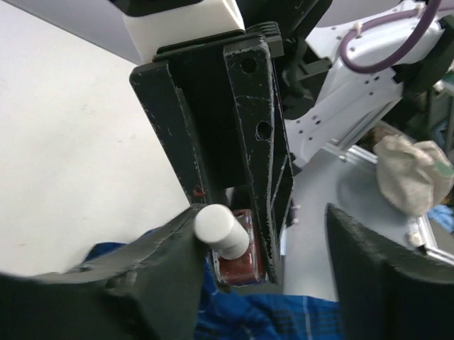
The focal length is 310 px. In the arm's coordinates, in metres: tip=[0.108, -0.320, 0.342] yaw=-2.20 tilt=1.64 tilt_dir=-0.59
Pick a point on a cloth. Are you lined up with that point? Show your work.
Cloth: pixel (257, 316)
Where the gripper would land if lowered vertically: (255, 224)
Offset right in the image ≈ 0.101 m
Offset up in the image ≈ 0.034 m, ignoring height (the point only appears below the landing spot because of the viewpoint)
Image right, in the arm's axes = (cos(yaw), sin(yaw)) = (cos(-2.20), sin(-2.20)) = (-0.589, -0.808)
Image up, in the arm's axes = (-sin(yaw), cos(yaw)) = (0.808, -0.589)
Move = offset right × image right + offset up × image up = 0.101 × (-0.589, -0.808) + 0.034 × (0.808, -0.589) = (-0.032, -0.102) m
Target = tip + move = (0.108, -0.320) + (-0.032, -0.102) = (0.076, -0.422) m
Distance to move = √((-0.032)² + (-0.102)²) = 0.107 m
Lined up (within 0.02 m)? 0.107 ≥ 0.02, so no
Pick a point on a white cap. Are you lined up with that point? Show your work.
White cap: pixel (219, 230)
Where the gripper would land if lowered vertically: (255, 224)
Offset right in the image ≈ -0.025 m
Offset up in the image ≈ -0.025 m
Image right, in the arm's axes = (cos(yaw), sin(yaw)) = (cos(-2.20), sin(-2.20)) = (-0.589, -0.808)
Image up, in the arm's axes = (-sin(yaw), cos(yaw)) = (0.808, -0.589)
Move = offset right × image right + offset up × image up = -0.025 × (-0.589, -0.808) + (-0.025) × (0.808, -0.589) = (-0.005, 0.035) m
Target = tip + move = (0.108, -0.320) + (-0.005, 0.035) = (0.103, -0.285) m
Distance to move = √((-0.005)² + 0.035²) = 0.035 m
Lined up (within 0.02 m)? 0.035 ≥ 0.02, so no
